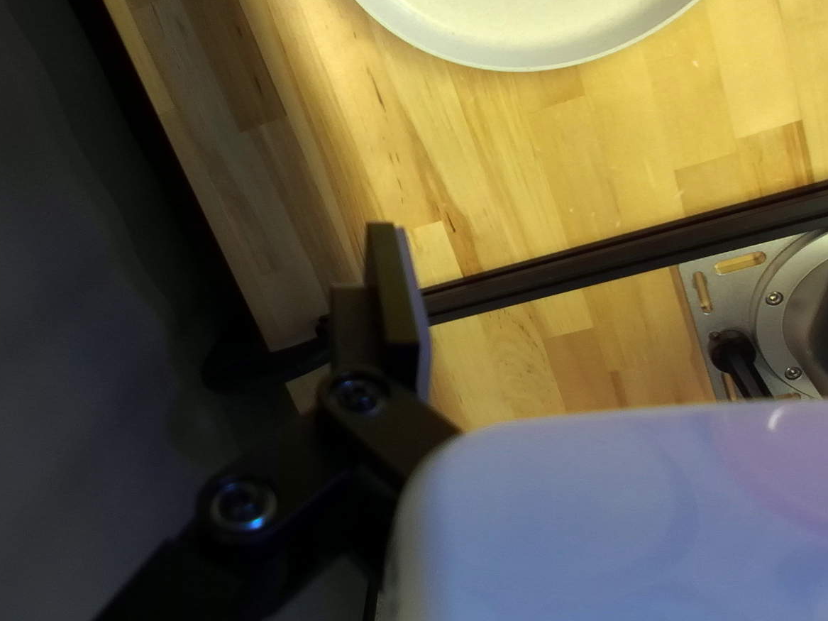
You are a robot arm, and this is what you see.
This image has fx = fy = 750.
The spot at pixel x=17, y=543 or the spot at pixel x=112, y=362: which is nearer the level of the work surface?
The spot at pixel x=112, y=362.
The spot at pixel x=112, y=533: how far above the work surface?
0.120 metres.
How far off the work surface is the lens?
0.465 metres.
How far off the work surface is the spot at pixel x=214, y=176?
0.000 metres.
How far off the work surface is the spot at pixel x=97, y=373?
0.052 metres.
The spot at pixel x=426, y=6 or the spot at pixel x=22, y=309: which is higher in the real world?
The spot at pixel x=22, y=309.
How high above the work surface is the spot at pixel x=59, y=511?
0.147 metres.
